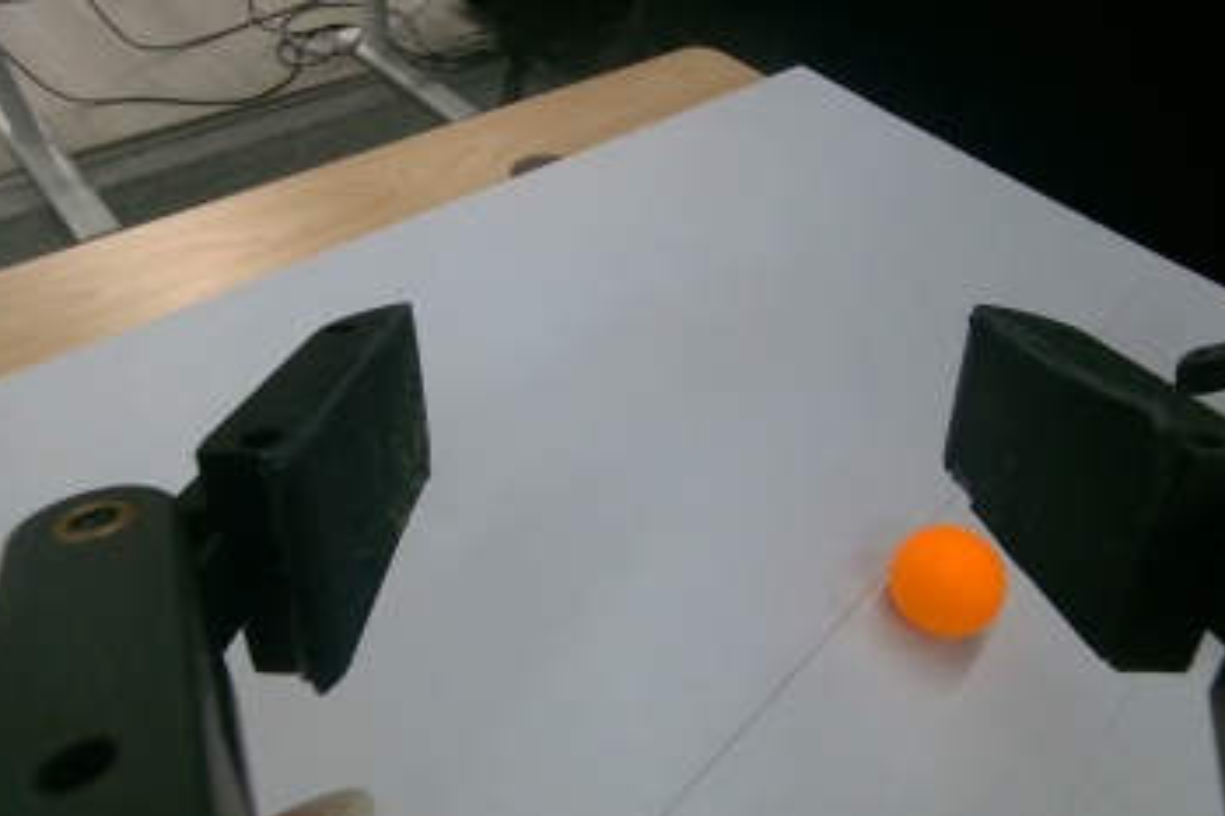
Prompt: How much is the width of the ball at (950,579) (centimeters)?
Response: approx. 4.0 cm

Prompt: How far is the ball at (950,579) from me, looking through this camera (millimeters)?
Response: approx. 264 mm

